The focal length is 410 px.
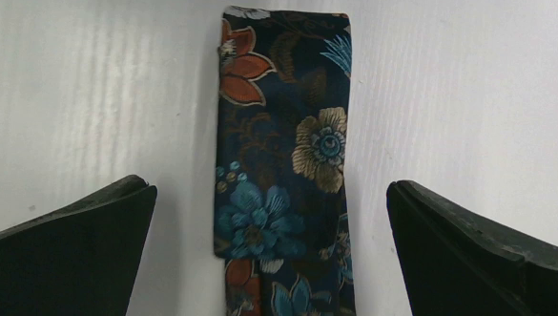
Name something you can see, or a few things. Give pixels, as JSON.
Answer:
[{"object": "navy tie", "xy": [284, 169]}]

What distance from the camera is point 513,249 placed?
0.279ft

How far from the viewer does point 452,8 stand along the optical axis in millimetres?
194

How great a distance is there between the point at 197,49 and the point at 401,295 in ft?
0.472

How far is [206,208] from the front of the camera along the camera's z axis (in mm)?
178

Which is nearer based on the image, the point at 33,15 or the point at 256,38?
the point at 256,38

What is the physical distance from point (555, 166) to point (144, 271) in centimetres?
20.0

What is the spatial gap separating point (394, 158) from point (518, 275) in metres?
0.119

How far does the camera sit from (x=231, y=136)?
0.133 meters

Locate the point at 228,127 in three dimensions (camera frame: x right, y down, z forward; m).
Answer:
(-0.016, -0.010, 0.133)

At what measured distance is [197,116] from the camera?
0.177 m

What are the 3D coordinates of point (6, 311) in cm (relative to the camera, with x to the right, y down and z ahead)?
(-4.7, 2.6, 7.1)

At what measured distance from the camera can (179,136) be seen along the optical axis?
17.6cm

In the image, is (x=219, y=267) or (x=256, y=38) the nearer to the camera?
(x=256, y=38)

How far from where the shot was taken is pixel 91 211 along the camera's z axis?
0.106 meters

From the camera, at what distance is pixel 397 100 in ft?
0.624

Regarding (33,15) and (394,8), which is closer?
(33,15)

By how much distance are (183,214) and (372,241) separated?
0.280 feet
